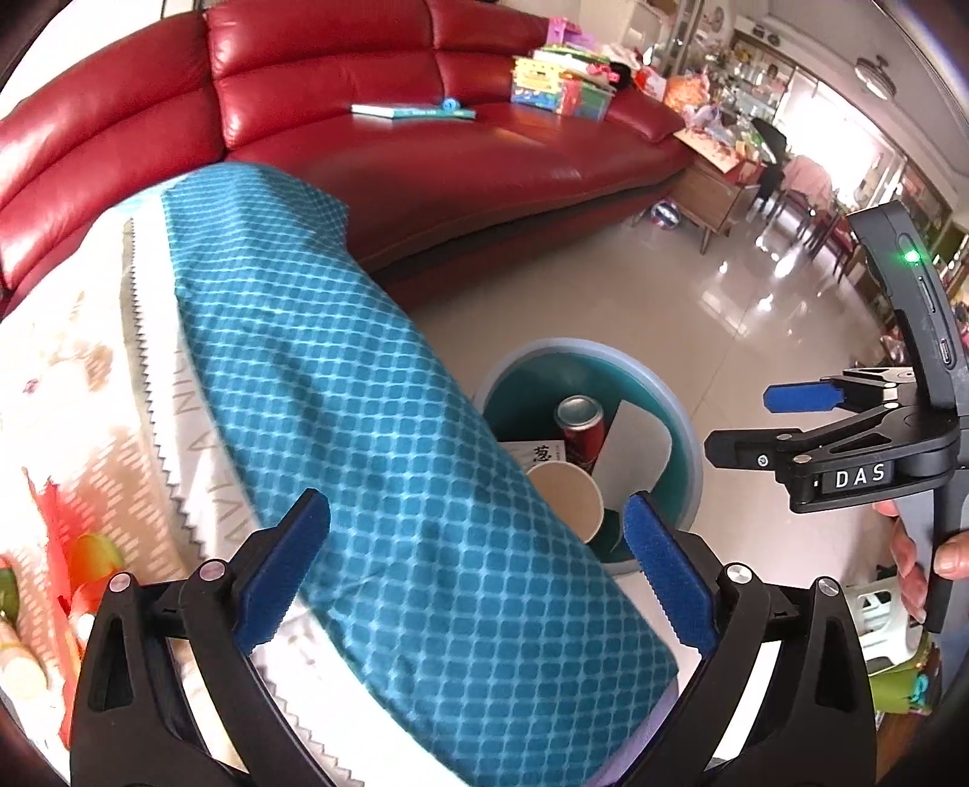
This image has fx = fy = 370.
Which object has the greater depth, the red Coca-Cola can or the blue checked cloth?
red Coca-Cola can
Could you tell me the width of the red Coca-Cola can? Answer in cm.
4.8
